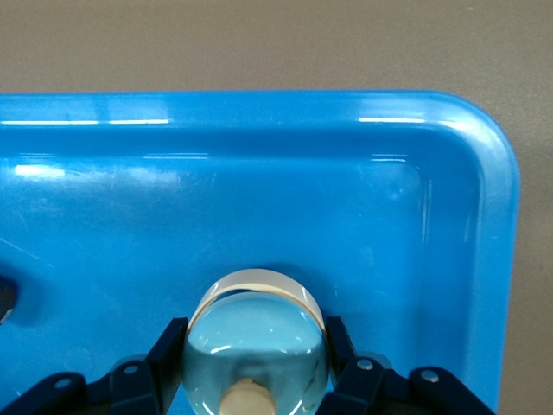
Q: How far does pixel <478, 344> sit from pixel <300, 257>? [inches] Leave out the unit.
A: 3
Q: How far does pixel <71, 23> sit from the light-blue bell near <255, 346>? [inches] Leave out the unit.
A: 7
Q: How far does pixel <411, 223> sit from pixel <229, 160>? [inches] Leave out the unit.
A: 3
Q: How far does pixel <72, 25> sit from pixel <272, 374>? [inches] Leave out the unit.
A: 7
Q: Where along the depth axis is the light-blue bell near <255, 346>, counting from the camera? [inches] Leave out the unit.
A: 5
